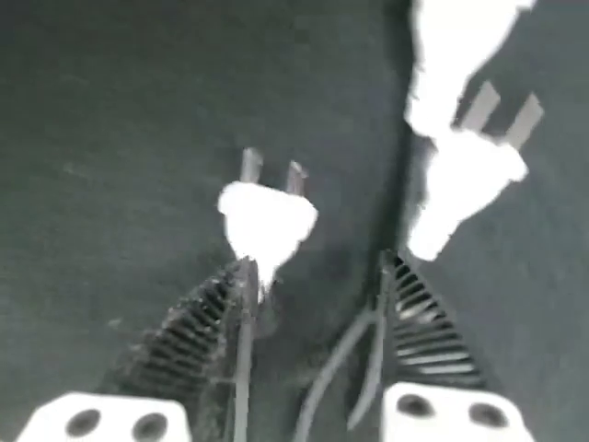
Operator: How much further away from here is point (295, 422) than point (580, 160)? Roughly is fine. Reply in plain English.
Robot: Point (295, 422) is 4 cm farther back.
Operator: Based on this photo, what's the distance between point (432, 135) and point (580, 160)? Roughly is fine. Reply in plain English.
Robot: About 5 cm apart.
Operator: Any idea how far point (17, 132) is from point (387, 18)? Roughly is fine. Reply in plain English.
Robot: I get 11 cm.
